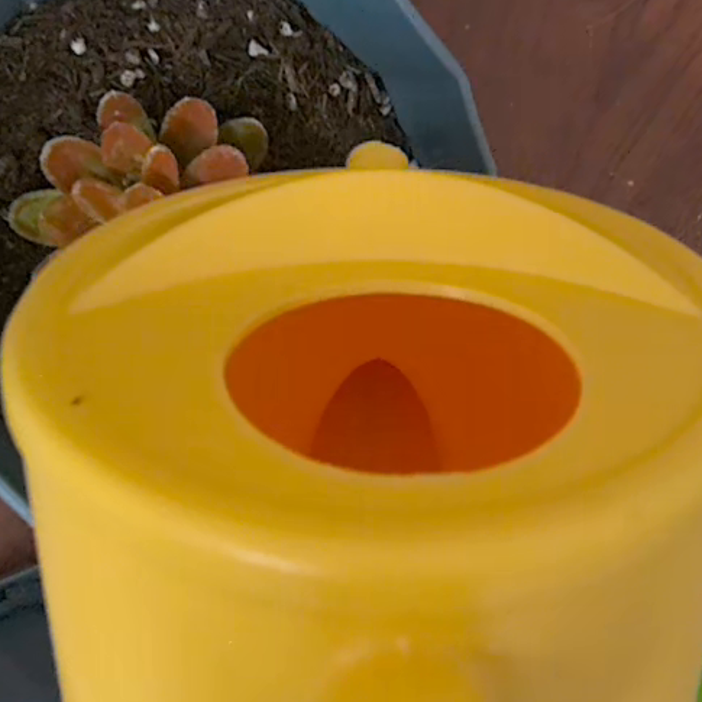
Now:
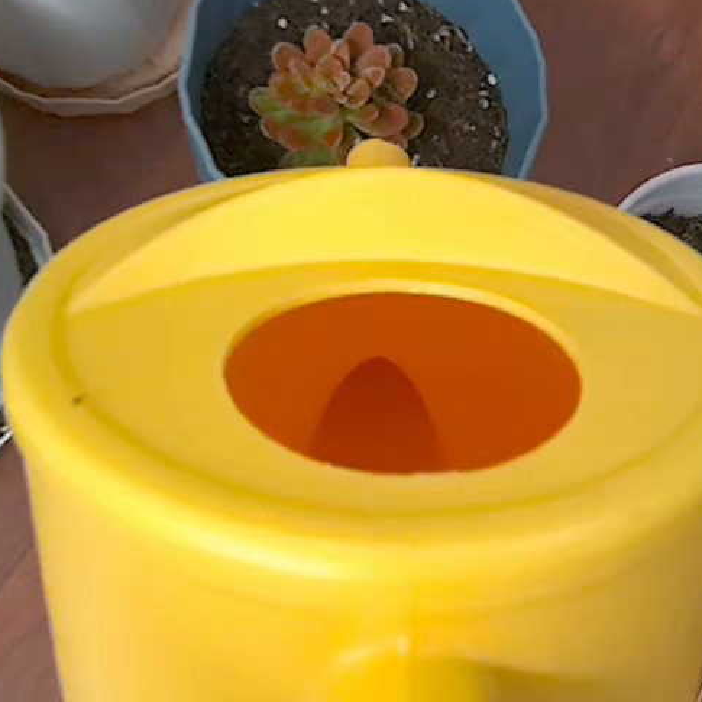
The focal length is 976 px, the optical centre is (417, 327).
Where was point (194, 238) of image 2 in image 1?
moved
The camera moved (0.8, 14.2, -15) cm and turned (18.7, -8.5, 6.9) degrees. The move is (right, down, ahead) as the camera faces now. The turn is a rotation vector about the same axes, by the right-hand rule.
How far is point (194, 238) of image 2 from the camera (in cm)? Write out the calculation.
Match in image 1: it moved, so can't triangulate
Depth ≈ 13.2 cm
